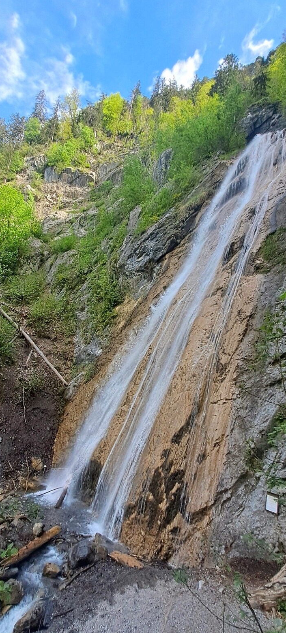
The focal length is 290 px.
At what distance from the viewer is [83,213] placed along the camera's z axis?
2248cm

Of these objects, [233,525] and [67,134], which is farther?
[67,134]

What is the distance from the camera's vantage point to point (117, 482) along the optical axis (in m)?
5.90

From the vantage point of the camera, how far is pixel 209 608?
333 cm

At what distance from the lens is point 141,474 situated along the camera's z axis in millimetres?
5471

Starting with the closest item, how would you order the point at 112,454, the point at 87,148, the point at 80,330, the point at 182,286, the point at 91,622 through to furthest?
the point at 91,622 < the point at 112,454 < the point at 182,286 < the point at 80,330 < the point at 87,148

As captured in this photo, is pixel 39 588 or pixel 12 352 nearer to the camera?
pixel 39 588

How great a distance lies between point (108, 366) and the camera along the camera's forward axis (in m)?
9.22

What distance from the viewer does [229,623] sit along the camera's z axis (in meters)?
2.70

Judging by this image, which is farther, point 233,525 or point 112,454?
point 112,454

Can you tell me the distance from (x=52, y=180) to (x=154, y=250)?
2581 centimetres

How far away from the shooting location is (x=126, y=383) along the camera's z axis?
803 centimetres

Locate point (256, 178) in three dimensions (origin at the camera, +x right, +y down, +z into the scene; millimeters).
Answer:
(3904, -4799, 9947)

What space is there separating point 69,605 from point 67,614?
157mm

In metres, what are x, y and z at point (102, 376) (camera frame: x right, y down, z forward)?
(-1.30, 1.88, 9.17)

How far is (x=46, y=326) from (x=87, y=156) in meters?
30.5

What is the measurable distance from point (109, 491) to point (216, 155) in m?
14.1

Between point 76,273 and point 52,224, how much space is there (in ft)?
31.7

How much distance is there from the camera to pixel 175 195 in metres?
12.8

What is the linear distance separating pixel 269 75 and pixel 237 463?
758 inches

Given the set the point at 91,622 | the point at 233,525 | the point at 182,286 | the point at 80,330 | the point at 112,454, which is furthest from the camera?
the point at 80,330

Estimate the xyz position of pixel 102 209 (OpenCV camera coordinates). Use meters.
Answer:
(-2.70, -7.13, 18.91)

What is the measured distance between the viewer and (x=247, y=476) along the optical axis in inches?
168
